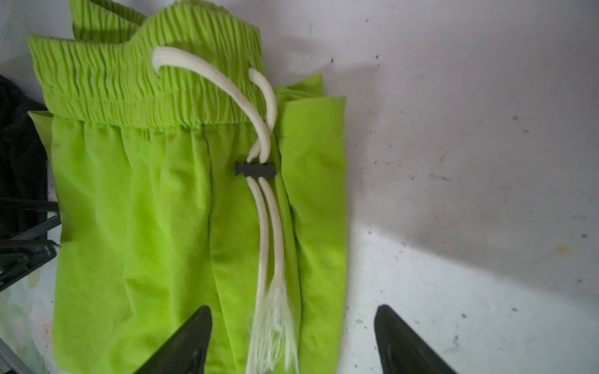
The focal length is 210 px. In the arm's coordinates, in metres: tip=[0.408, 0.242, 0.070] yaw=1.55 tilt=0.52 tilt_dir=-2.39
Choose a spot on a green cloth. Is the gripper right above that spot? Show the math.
Green cloth: at (146, 138)
Spot straight below the gripper: (318, 272)
Error right in the image ≈ -0.115 m
Error up in the image ≈ 0.083 m
Image right, in the arm's axes = (cos(yaw), sin(yaw)) = (cos(1.55), sin(1.55)) = (0.021, 1.000)
Image up, in the arm's axes = (-sin(yaw), cos(yaw)) = (-1.000, 0.021)
Move = error right × image right + error up × image up = -0.115 × (0.021, 1.000) + 0.083 × (-1.000, 0.021) = (-0.085, -0.113) m
Target = tip + move = (0.408, 0.242) + (-0.085, -0.113) = (0.323, 0.129) m
Length of the move = √((-0.085)² + (-0.113)²) = 0.141 m
Lined up (within 0.02 m)? 0.141 ≥ 0.02, so no
